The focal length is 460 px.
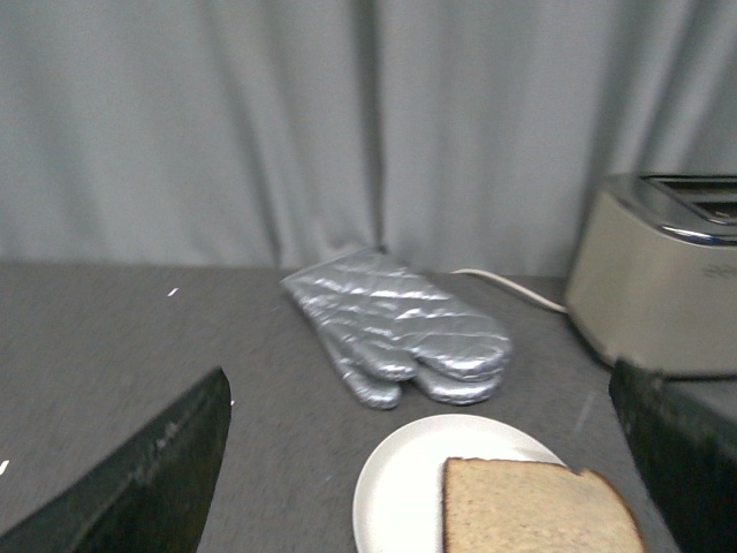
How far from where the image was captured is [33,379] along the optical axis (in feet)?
1.542

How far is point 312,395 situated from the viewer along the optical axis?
466 mm

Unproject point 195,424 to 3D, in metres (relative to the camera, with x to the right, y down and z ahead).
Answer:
(-0.032, 0.026, 0.083)

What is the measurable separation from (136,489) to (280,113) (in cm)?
54.7

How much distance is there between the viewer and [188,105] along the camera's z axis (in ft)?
1.772

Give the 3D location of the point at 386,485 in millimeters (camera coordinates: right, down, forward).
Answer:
(15, 168, 382)

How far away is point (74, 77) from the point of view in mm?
525

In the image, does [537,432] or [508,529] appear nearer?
[508,529]

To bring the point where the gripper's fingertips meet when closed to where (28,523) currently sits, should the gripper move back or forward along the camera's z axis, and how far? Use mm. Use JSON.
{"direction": "back", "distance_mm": 43}

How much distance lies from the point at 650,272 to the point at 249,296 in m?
0.458

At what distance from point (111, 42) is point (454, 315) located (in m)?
0.486

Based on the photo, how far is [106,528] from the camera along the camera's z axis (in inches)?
2.43

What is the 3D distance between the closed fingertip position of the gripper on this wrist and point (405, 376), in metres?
0.343

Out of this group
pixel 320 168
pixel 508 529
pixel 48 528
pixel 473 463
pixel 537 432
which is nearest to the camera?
pixel 48 528

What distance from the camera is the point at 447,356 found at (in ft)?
1.502

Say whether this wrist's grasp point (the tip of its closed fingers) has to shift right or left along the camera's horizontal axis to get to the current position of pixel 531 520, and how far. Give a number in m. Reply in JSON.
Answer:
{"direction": "right", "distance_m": 0.114}

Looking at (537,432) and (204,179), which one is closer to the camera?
(537,432)

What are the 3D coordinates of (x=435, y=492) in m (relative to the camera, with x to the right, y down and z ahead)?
(0.056, 0.174, 0.380)

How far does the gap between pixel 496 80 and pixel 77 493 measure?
0.556 m

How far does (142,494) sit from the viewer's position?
69 millimetres

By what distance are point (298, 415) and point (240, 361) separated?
10.3 centimetres

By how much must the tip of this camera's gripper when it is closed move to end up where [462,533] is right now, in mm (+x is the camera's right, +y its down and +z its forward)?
(60, 169, 240)

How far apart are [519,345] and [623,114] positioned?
29.4 cm

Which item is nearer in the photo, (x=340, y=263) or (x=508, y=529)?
(x=508, y=529)

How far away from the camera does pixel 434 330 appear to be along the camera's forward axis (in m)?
0.494

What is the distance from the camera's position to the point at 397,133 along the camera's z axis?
54.0cm

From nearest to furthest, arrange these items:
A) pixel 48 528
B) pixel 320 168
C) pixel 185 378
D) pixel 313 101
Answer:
pixel 48 528, pixel 185 378, pixel 313 101, pixel 320 168
